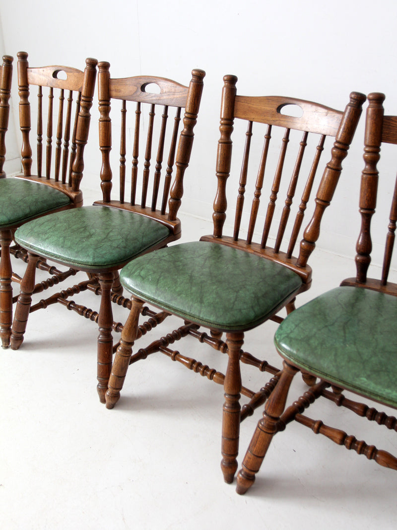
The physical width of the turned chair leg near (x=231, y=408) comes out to 0.04 m.
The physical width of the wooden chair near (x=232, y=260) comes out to 0.40 m.
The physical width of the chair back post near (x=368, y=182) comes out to 0.04 m.
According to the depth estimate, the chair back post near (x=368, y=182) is 1.88 m from the camera.
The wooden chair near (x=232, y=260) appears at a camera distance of 1.97 m.
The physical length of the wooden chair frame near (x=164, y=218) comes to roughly 0.97 m.
